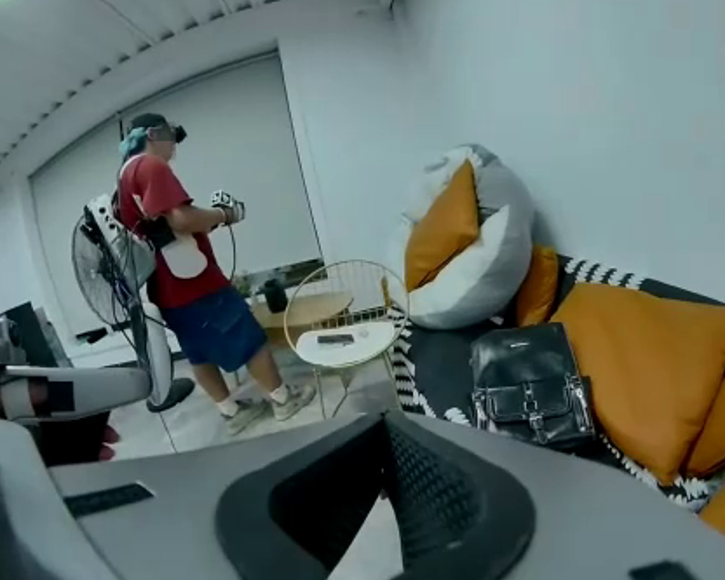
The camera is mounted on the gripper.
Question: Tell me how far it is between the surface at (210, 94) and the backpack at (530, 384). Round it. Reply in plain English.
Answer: Roughly 3.1 m in a straight line.

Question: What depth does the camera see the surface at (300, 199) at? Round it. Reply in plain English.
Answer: I'd say 2.3 m.

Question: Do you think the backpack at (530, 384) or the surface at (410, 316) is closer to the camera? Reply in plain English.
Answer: The backpack at (530, 384) is nearer the lens.

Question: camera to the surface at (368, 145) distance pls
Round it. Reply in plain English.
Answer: About 2.0 m.

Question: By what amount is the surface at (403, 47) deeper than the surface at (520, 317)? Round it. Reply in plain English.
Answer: The gap is 0.9 m.

